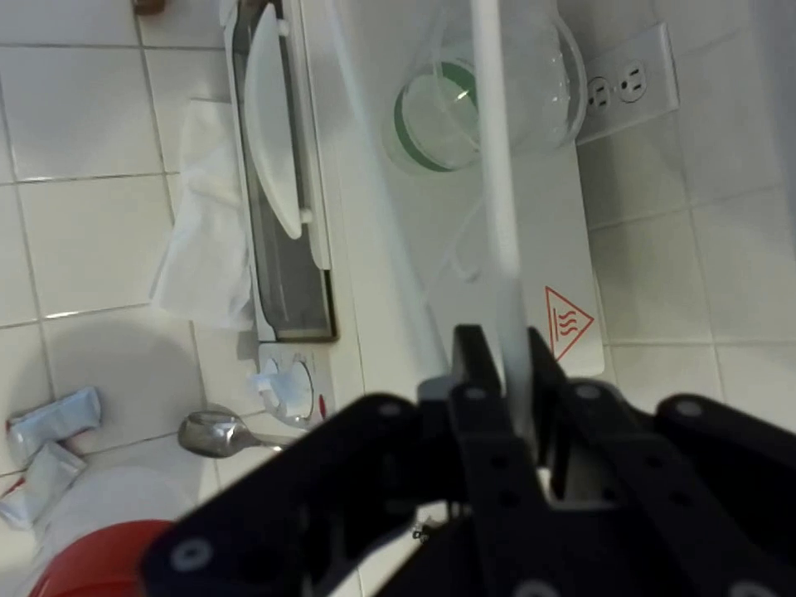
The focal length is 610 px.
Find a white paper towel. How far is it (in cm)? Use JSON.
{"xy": [200, 291], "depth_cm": 52.1}
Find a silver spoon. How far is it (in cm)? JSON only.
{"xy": [214, 436], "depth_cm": 50.5}
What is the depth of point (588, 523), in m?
0.092
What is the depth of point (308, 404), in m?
0.408
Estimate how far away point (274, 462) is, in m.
0.105
